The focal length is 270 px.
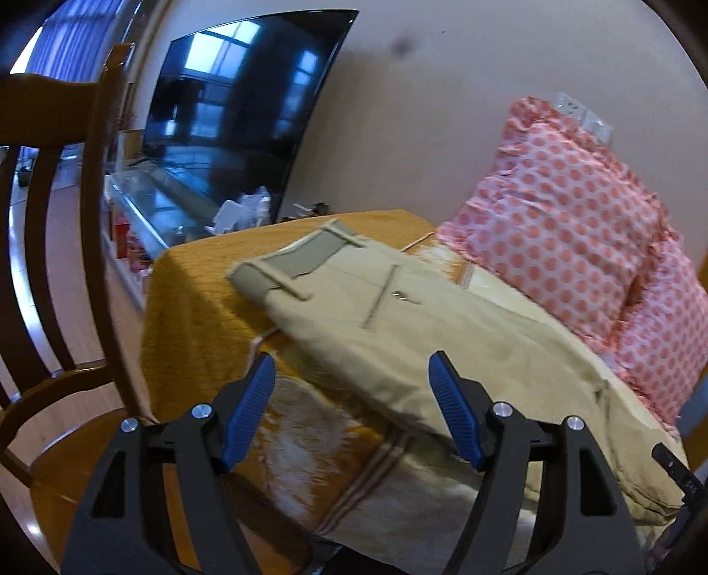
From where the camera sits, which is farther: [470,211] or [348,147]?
[348,147]

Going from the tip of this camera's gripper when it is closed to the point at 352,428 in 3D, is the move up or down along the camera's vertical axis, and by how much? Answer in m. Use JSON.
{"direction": "down", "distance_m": 0.044}

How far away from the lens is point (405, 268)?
296 millimetres

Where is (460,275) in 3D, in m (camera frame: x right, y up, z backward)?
(0.175, 0.023, -0.418)

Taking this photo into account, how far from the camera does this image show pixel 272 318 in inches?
6.35

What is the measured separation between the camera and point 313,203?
0.851 meters

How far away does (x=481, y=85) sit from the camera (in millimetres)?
504

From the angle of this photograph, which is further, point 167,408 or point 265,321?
point 167,408

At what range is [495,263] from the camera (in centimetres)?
51.2

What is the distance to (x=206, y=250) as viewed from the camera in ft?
0.735

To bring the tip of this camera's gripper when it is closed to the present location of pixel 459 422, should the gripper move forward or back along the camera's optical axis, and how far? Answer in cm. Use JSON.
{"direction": "back", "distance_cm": 5.5}

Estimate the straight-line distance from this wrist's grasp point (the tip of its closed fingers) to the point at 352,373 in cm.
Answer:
1.7

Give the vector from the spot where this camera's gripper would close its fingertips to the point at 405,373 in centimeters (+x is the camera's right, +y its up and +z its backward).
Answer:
(3.0, -1.4, -1.9)

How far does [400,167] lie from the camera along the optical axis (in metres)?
0.689

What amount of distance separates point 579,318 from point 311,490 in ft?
1.903

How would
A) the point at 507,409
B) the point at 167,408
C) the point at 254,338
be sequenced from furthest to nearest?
the point at 167,408
the point at 254,338
the point at 507,409

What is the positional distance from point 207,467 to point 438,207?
0.722m

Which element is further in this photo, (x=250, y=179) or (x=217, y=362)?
(x=250, y=179)

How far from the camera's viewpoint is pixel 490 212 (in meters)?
0.517

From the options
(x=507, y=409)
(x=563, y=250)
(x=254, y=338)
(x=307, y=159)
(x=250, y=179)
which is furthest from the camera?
(x=307, y=159)

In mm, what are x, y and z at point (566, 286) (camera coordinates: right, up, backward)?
(441, 6, -436)

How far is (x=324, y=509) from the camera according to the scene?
0.604ft

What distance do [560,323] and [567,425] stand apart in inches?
21.17

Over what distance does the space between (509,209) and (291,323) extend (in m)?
0.524

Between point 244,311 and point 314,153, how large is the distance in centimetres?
76.8

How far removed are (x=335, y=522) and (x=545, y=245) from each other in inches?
22.77

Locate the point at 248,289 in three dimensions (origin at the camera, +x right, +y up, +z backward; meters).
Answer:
(-0.068, 0.000, -0.169)
